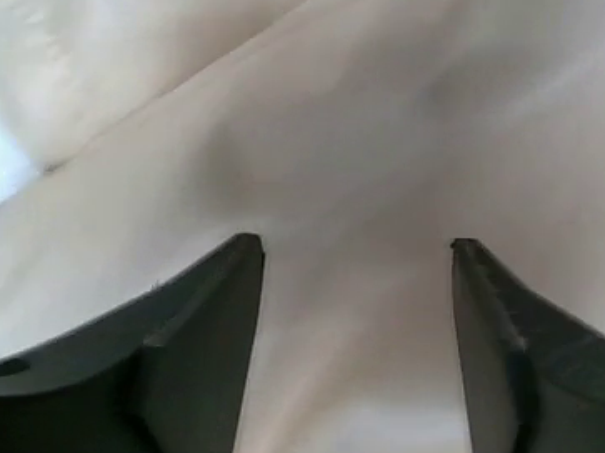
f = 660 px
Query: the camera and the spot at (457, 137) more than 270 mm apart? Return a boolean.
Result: false
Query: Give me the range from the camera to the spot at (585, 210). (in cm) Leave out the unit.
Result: 17.4
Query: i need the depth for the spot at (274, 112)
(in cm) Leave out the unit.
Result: 16.8
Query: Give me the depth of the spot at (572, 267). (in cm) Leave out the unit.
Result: 18.6
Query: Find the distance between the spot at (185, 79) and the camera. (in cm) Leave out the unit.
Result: 17.3
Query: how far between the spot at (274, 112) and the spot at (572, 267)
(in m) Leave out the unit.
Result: 0.097
